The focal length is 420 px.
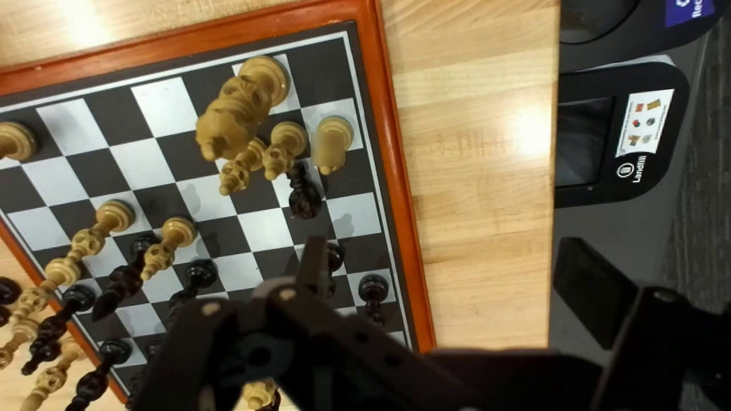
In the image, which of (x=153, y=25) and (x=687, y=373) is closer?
(x=687, y=373)

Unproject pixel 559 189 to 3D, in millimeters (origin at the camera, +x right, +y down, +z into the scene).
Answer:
(431, -38, 935)

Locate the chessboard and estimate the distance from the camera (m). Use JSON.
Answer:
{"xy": [394, 160], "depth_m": 0.334}

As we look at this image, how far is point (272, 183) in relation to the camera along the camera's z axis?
34.6cm

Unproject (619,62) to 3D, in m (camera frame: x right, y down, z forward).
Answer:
(0.464, -0.263, 0.768)

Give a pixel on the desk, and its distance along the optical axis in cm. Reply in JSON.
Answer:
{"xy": [486, 229], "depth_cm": 38.5}

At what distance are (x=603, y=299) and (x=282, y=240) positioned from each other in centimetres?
28.5

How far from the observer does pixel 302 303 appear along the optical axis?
0.361 ft

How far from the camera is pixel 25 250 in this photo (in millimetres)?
387

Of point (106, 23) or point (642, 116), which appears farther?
point (642, 116)

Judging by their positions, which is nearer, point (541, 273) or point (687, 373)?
point (687, 373)

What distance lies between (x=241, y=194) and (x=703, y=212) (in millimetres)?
1791

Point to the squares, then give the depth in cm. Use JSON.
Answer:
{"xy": [265, 232], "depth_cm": 36.9}

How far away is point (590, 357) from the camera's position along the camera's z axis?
187.3 centimetres

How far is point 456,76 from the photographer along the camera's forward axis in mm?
318

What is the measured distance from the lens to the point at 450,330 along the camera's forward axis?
0.452 m

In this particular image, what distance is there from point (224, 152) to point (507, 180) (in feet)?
0.800

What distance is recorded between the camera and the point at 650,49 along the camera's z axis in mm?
748

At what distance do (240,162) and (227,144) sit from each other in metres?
0.086

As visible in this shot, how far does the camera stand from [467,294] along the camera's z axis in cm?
42.5
